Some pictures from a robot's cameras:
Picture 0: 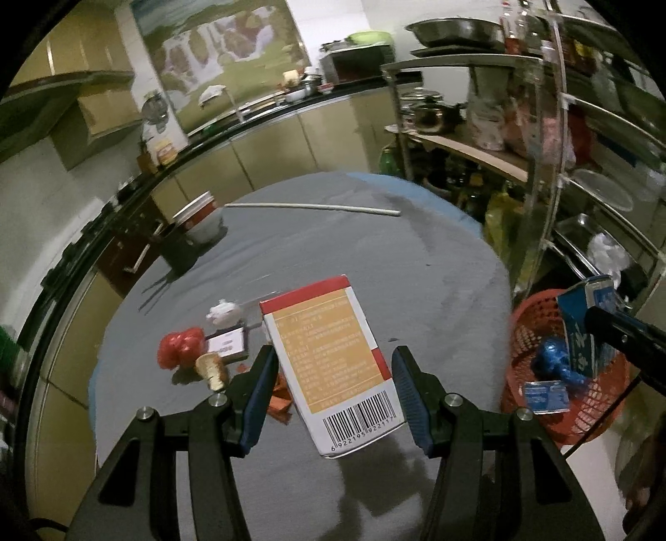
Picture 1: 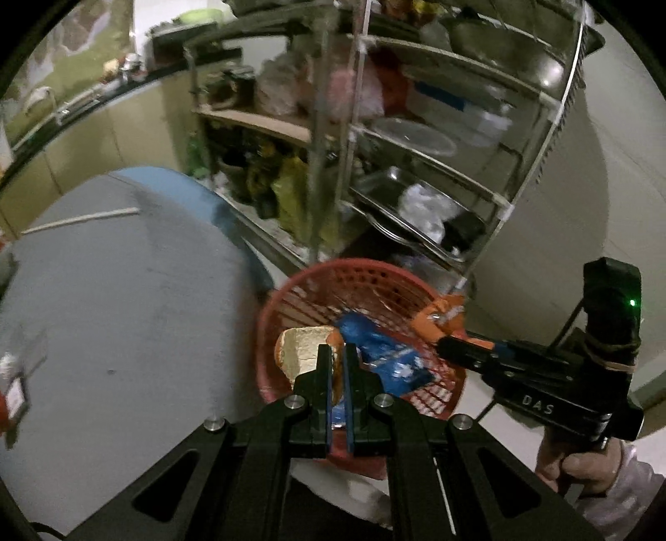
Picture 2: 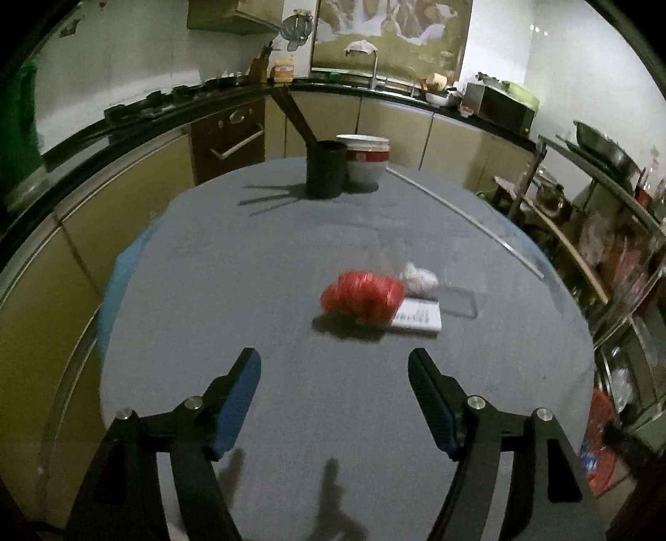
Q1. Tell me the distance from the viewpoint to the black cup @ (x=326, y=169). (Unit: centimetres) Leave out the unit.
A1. 44.6

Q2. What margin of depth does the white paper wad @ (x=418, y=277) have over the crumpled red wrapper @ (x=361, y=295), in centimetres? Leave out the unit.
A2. 5.0

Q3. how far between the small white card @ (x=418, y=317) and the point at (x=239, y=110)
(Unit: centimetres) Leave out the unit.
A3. 91.4

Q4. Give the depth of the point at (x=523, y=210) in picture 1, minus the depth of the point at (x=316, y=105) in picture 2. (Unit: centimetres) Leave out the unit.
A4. -60.7

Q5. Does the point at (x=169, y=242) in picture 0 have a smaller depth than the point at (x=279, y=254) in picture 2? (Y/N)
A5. N

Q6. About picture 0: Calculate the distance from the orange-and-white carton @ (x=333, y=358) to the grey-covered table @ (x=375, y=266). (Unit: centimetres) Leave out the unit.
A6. 26.5

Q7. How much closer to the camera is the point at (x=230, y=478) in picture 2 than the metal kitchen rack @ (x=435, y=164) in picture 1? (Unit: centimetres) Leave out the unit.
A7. 20.3

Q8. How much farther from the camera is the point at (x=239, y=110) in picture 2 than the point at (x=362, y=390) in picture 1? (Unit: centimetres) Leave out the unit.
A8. 63.7

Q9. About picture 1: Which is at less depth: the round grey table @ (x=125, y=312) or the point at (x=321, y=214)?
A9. round grey table @ (x=125, y=312)

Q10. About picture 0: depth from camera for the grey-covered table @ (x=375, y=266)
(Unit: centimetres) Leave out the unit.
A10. 36.5

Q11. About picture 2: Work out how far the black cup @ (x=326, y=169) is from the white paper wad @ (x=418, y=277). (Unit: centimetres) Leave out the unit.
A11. 27.9

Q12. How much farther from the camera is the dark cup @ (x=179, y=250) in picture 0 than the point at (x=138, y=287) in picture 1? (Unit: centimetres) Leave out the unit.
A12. 28.5

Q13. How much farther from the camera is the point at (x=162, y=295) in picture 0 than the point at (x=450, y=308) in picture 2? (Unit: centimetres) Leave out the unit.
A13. 18.1

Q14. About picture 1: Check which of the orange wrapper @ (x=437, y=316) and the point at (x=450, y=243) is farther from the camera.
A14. point at (x=450, y=243)

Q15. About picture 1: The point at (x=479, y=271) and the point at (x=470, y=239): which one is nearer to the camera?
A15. point at (x=470, y=239)

